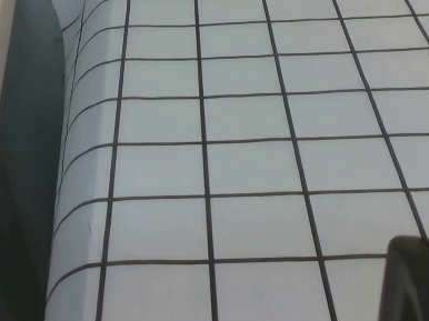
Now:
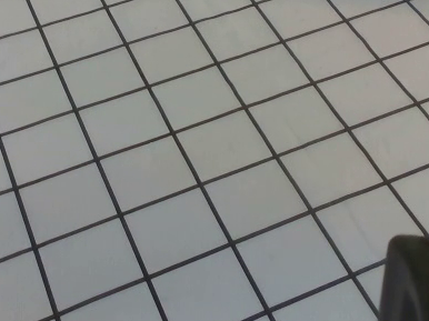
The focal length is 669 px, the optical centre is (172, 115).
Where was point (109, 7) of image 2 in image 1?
[418, 16]
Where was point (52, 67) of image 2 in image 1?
[349, 51]
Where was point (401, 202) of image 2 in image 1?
out of view
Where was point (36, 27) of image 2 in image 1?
[337, 18]
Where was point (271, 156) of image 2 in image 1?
out of view
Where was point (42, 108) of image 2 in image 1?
[333, 81]
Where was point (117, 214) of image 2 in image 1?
[401, 188]
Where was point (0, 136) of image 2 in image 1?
[286, 94]
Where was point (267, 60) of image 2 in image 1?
out of view
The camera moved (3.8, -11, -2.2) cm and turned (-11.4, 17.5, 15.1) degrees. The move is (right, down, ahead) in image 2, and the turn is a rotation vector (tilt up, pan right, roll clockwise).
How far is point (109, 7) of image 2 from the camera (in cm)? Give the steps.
Same point in image 1: (418, 16)
Lens distortion: small
Without the rotation = (418, 16) rotated by (11.4, -17.5, -15.1) degrees = (161, -151)
Disparity in y = -151 - 7 = -158 px
Pixels from centre = -151 - 115 = -266 px
Depth = (focal length * move down - pixels from centre * move ahead) / disparity = (669 * (-11) - (-266) * (-2.2)) / (-158) = (-7359 - 585.2) / (-158) = -7944.2 / (-158) = 50.3 cm
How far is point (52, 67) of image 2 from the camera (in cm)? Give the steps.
Same point in image 1: (349, 51)
Lens distortion: small
Without the rotation = (349, 51) rotated by (11.4, -17.5, -15.1) degrees = (105, -102)
Disparity in y = -102 - 67 = -169 px
Pixels from centre = -102 - 115 = -217 px
Depth = (focal length * move down - pixels from centre * move ahead) / disparity = (669 * (-11) - (-217) * (-2.2)) / (-169) = (-7359 - 477.4) / (-169) = -7836.4 / (-169) = 46.4 cm
